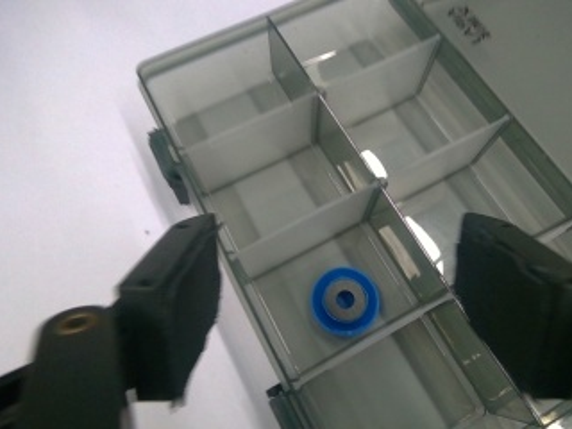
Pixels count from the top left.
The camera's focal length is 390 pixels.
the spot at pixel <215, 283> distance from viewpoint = 9.2 centimeters
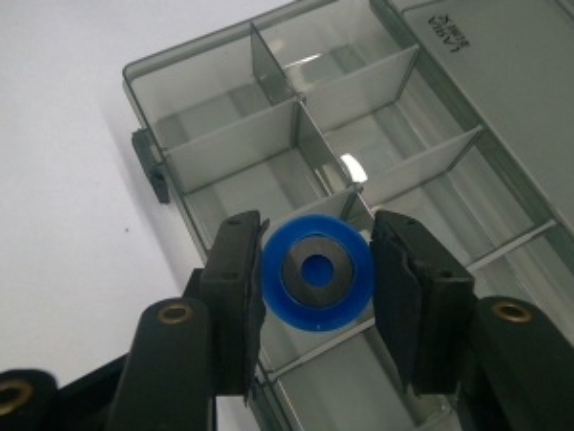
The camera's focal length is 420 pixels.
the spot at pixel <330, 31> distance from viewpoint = 22.6 centimeters
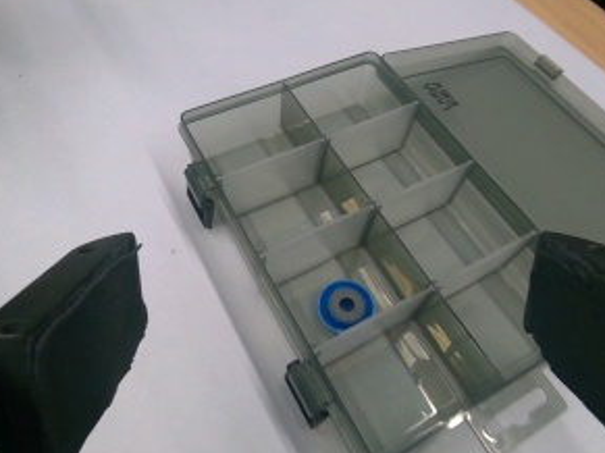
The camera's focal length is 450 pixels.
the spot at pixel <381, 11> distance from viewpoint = 37.6 centimeters
